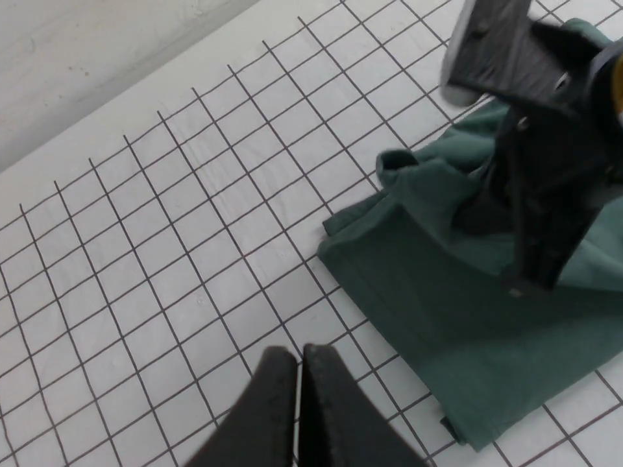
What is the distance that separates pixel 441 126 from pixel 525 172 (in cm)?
28.6

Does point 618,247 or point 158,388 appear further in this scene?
point 158,388

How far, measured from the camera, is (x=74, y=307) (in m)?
0.59

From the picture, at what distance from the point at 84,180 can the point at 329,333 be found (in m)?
0.34

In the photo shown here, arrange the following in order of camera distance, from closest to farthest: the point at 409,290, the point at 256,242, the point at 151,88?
the point at 409,290
the point at 256,242
the point at 151,88

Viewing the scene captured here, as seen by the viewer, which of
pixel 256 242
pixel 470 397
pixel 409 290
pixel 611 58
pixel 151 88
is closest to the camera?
pixel 611 58

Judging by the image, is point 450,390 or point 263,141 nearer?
point 450,390

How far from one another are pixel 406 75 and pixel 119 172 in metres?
0.33

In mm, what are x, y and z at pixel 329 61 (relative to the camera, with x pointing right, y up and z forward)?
(20, 184, 632)

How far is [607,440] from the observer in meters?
0.44

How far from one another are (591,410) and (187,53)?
54.7 cm

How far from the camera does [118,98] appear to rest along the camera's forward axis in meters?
0.69

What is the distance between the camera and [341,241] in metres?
0.53

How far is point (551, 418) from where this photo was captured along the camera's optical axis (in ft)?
1.49

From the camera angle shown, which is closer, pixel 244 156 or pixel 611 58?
pixel 611 58

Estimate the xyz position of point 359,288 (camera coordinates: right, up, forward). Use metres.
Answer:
(0.042, -0.049, 0.520)

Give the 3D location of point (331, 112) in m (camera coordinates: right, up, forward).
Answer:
(0.020, 0.125, 0.607)

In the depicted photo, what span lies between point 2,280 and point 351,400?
0.64 meters

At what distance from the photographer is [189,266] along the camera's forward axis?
57.8 centimetres

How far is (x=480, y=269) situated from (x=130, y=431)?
1.114 ft

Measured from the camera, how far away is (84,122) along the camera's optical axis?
684mm

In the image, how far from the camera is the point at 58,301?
0.60 metres

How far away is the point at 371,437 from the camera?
81 mm
